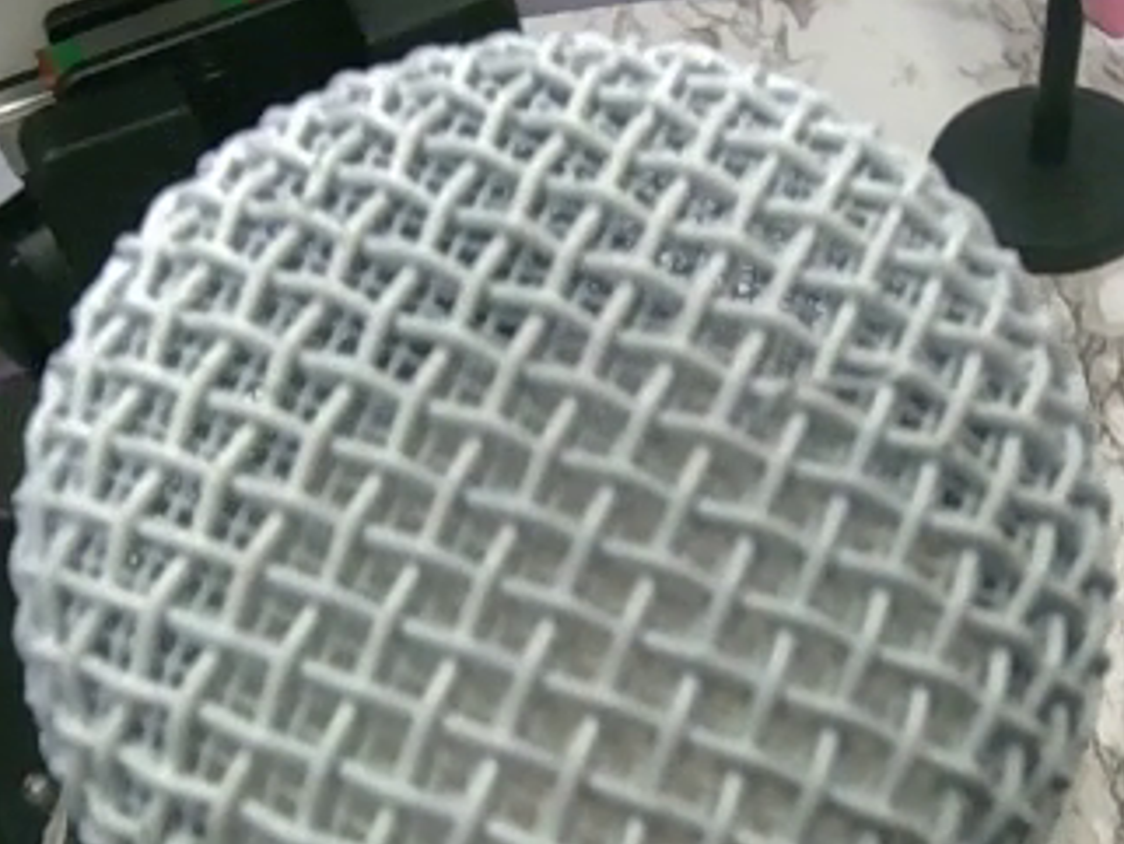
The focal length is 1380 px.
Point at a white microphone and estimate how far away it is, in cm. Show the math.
Position in the image: (562, 506)
Endpoints: (21, 653), (1107, 573)
Apparent size = sqrt((1107 - 21)^2 + (653 - 573)^2) = 1089 px
Physical size: about 5.5 cm
Depth = focal length * physical size / apparent size = 1380 * 5.5 / 1089 = 7.0 cm
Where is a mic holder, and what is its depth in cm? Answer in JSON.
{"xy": [1059, 162], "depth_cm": 61.6}
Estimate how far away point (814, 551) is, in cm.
6.8
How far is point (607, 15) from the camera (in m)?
0.742
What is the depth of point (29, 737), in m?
0.549
